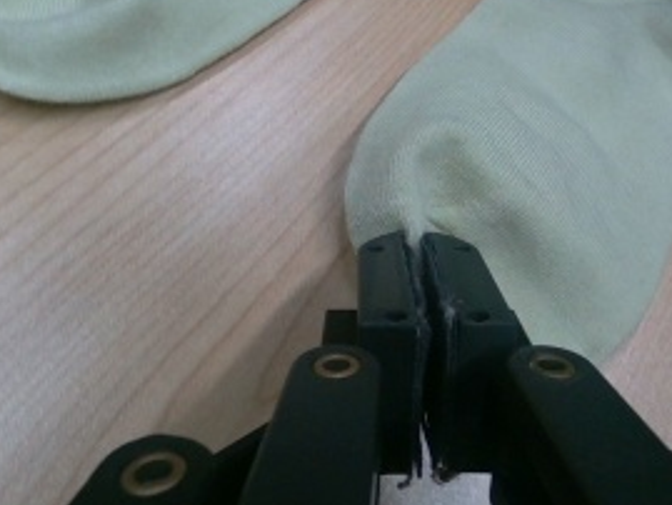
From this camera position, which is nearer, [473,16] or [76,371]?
[76,371]

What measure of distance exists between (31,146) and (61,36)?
29 mm

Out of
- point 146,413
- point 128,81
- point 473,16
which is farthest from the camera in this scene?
point 473,16

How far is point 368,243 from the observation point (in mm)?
103

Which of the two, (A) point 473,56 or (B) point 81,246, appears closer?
(B) point 81,246

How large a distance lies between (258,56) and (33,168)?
5.6cm

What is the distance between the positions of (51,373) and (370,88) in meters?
0.094

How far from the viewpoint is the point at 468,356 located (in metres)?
0.074

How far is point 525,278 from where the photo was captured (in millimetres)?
103

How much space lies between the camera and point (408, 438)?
2.95 inches

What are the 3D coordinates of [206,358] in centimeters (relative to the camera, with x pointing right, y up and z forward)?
(-2.4, -2.0, 10.2)

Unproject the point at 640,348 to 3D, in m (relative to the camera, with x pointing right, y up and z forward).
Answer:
(0.069, -0.022, 0.118)

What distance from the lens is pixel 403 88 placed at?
0.130 m

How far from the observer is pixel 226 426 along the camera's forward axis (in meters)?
0.097

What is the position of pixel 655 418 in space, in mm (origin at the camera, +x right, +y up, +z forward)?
(69, -36, 112)

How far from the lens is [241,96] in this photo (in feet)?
0.418

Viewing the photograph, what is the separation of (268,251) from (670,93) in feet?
0.404

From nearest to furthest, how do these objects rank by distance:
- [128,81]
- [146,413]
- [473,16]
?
[146,413] < [128,81] < [473,16]

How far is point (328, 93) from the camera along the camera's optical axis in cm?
13.3

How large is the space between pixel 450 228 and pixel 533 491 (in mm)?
54

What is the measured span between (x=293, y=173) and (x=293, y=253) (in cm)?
1.9

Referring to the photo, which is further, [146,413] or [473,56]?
[473,56]

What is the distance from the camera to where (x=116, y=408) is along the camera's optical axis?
96 mm
